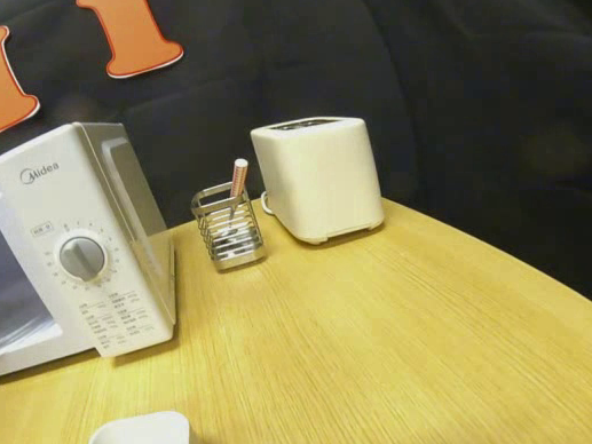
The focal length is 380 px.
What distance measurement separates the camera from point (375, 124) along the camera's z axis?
795mm

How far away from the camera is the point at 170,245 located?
1.697 feet

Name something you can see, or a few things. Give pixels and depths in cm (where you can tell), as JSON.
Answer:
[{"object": "tabletop", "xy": [391, 358], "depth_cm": 24.6}, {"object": "microwave", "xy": [13, 258]}]

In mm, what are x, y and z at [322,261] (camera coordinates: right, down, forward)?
(31, 50, 417)

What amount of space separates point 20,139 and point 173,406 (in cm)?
65.7

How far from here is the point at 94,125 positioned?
0.28 meters

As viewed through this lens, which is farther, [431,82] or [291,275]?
[431,82]

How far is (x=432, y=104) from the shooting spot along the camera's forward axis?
27.56 inches

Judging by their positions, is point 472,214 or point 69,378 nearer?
point 69,378

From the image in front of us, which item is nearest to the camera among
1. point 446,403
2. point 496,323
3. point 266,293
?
point 446,403

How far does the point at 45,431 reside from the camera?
0.20 meters

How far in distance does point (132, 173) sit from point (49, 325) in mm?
222

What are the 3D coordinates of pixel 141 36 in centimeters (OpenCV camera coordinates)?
(-26.2, -43.8, 58.9)

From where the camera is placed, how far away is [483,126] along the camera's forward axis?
619mm

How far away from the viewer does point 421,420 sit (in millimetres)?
186

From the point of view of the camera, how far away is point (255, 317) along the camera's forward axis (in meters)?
0.33

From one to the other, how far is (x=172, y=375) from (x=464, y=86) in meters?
0.73

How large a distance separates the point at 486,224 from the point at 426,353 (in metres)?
0.54
